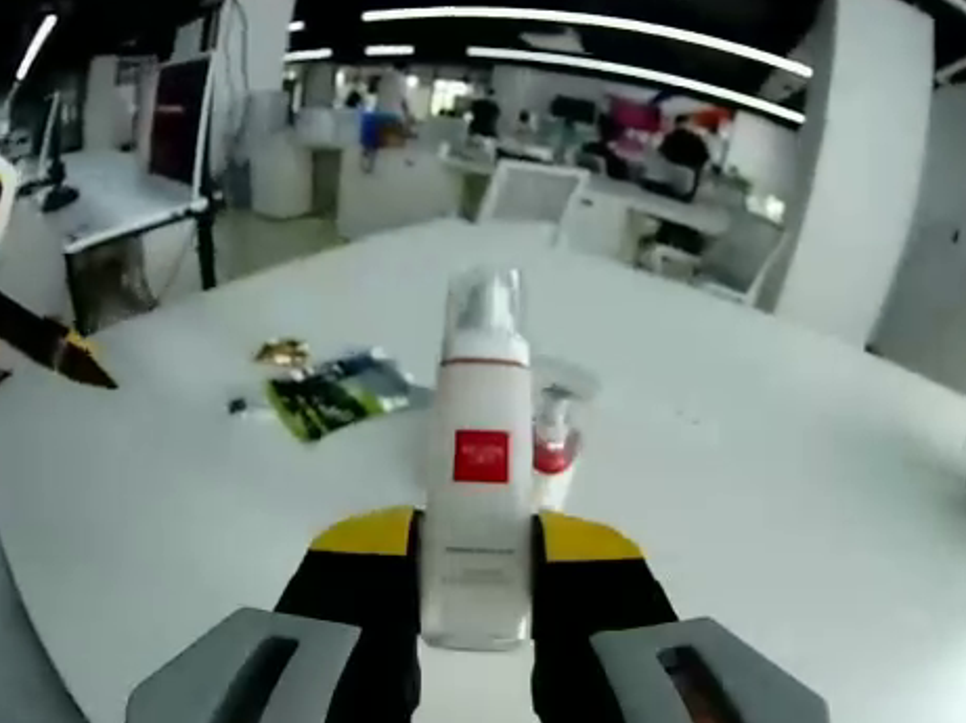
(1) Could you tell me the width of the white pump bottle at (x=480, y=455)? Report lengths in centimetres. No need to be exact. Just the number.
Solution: 3
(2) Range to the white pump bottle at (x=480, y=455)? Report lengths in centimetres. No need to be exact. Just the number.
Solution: 11
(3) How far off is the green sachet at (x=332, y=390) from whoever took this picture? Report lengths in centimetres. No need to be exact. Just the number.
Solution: 45
